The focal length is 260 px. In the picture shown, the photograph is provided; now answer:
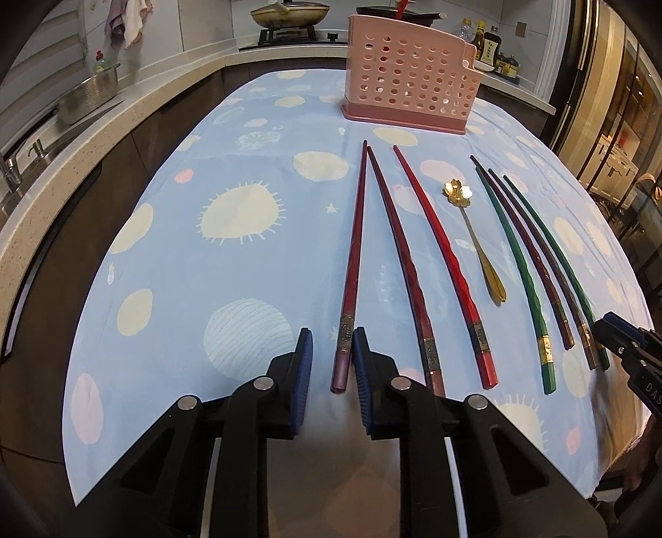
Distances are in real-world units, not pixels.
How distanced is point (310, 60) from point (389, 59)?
22.77 inches

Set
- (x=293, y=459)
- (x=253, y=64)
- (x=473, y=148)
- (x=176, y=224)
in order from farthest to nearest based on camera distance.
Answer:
1. (x=253, y=64)
2. (x=473, y=148)
3. (x=176, y=224)
4. (x=293, y=459)

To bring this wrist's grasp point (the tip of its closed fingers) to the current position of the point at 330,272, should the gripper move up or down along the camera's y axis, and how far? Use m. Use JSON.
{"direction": "up", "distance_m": 0.033}

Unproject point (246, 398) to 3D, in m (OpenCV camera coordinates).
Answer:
(-0.026, 0.041, 0.069)

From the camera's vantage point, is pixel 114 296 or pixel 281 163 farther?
pixel 281 163

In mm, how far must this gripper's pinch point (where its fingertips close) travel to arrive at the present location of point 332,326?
5

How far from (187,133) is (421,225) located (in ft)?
1.975

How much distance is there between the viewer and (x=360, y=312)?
0.138 m

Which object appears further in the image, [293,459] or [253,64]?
[253,64]

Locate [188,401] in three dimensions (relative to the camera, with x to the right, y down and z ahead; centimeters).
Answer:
(-4.6, 4.3, 6.4)

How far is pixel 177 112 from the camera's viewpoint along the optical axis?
1.372 feet

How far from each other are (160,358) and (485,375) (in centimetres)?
18.1

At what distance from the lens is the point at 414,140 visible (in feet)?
0.871

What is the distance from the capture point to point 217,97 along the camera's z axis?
0.611m

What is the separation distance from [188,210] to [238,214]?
47 millimetres

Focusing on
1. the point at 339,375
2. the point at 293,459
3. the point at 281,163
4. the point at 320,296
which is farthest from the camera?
the point at 281,163

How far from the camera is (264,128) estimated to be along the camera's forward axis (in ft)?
0.869

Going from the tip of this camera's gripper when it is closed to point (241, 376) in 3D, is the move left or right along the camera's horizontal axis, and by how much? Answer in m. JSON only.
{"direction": "left", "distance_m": 0.045}

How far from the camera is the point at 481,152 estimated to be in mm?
271

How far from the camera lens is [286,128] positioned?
0.869ft

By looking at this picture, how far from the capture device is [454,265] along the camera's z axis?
155mm

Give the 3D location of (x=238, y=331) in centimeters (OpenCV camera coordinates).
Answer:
(-5.0, 3.4, 12.8)

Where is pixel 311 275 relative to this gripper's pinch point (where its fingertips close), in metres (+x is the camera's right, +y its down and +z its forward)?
(-0.012, -0.031, 0.020)

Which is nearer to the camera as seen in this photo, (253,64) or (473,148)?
(473,148)

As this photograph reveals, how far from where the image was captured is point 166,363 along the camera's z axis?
112mm

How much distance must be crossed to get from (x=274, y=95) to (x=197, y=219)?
1.031 ft

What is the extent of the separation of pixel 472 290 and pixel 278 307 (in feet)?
0.401
